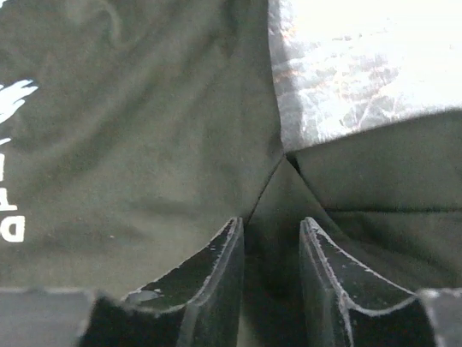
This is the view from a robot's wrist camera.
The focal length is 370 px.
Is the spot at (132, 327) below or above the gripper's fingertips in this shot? below
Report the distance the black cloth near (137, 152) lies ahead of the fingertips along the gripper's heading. approx. 1.4 in
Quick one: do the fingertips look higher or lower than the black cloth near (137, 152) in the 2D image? lower
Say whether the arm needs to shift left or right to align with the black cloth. left
